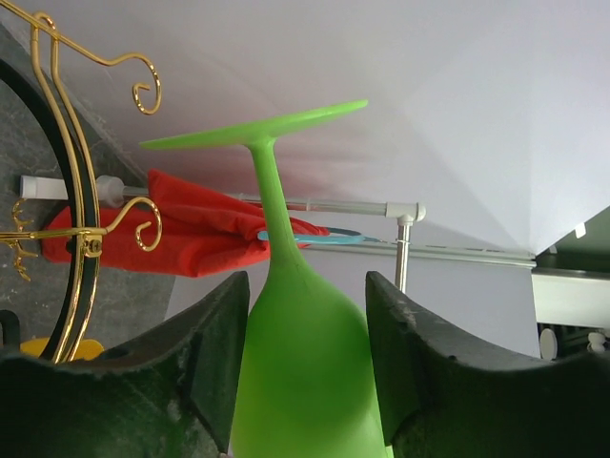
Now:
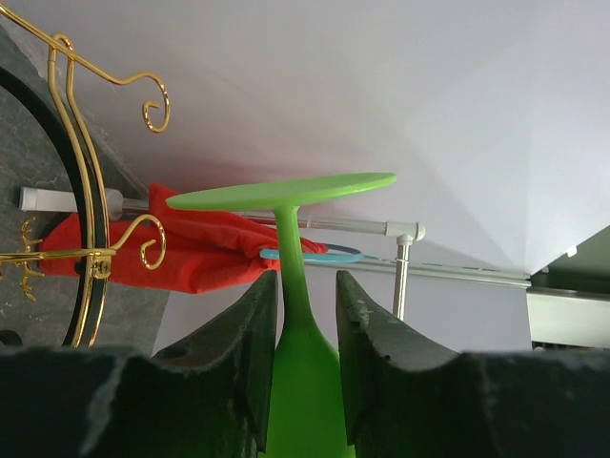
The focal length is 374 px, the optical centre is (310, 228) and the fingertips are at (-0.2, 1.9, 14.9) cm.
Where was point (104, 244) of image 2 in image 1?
[94, 223]
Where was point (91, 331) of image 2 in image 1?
[83, 314]
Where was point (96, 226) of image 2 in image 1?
[85, 204]
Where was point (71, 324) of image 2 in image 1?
[64, 307]
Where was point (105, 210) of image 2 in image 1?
[94, 186]
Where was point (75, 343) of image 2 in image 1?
[67, 327]
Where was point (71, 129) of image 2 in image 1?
[53, 103]
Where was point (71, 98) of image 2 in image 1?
[55, 76]
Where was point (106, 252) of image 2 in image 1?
[96, 231]
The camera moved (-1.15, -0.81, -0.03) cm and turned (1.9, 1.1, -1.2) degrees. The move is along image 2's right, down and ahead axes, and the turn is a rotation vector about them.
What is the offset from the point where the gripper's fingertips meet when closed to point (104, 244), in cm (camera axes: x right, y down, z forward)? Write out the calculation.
Same point in image 1: (94, 223)
Lens distortion: small
Without the rotation = (94, 223) rotated by (-1.9, -1.1, 1.2) degrees = (84, 231)
Parallax in x = 84 − 104 = -20 px
Pixels from centre = 84 − 310 = -226 px
Depth = (focal length × move right − pixels from centre × move ahead) / parallax = (374 × (-1.15) − (-226) × (-0.03)) / (-20) = (-430.1 − 6.78) / (-20) = -436.88 / (-20) = 21.8 cm
Right of the camera ≈ -12.1 cm
Down from the camera ≈ 1.0 cm
From the fingertips = (right, down, depth) − fingertips = (-12.1, 1.0, 21.8) − (-0.2, 1.9, 14.9) = (-11.9, -0.9, 6.9) cm
Between the fingers? no
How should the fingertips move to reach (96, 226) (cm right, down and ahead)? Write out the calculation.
Same point in image 1: (85, 204)
Lens distortion: small
Without the rotation = (85, 204) rotated by (-1.9, -1.1, 1.2) degrees = (76, 211)
Parallax in x = 76 − 96 = -20 px
Pixels from centre = 76 − 310 = -234 px
Depth = (focal length × move right − pixels from centre × move ahead) / parallax = (374 × (-1.15) − (-234) × (-0.03)) / (-20) = (-430.1 − 7.02) / (-20) = -437.12 / (-20) = 21.9 cm
Right of the camera ≈ -12.7 cm
Down from the camera ≈ -0.1 cm
From the fingertips = (right, down, depth) − fingertips = (-12.7, -0.1, 21.9) − (-0.2, 1.9, 14.9) = (-12.5, -2.0, 7.0) cm
Between the fingers? no
